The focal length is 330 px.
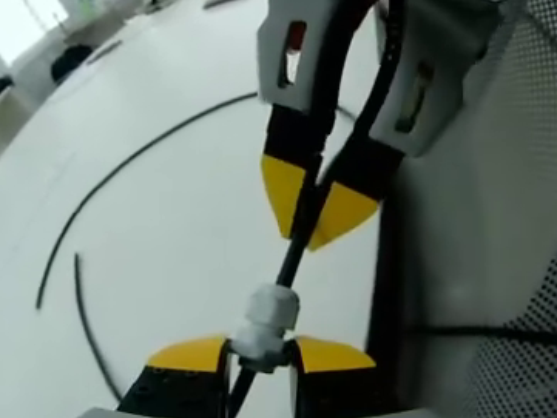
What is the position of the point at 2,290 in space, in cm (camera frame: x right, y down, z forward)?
(-44.6, 14.3, 37.9)

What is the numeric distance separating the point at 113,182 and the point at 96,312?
20.8 centimetres

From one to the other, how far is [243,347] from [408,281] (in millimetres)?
170

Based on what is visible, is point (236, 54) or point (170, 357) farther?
point (236, 54)

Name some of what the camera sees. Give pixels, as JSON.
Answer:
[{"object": "black cable", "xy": [292, 266]}, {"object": "small white cable gland", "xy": [266, 320]}]

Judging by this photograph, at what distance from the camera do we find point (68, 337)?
0.291 m

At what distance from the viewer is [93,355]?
10.60 inches

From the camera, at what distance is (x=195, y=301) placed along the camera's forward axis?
279mm

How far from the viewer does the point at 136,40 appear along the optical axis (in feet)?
3.162

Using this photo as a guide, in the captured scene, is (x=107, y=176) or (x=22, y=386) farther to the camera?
(x=107, y=176)

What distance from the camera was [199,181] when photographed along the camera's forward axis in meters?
0.375

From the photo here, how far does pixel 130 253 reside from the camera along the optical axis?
0.340m

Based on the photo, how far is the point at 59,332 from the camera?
0.980 feet

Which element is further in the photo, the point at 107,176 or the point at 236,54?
the point at 236,54

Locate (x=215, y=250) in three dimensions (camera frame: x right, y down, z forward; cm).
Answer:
(-6.0, 4.0, 30.6)

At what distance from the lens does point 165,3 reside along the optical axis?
1.187 meters

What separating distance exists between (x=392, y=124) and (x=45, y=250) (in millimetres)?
495

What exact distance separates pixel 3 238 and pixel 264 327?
64.3cm
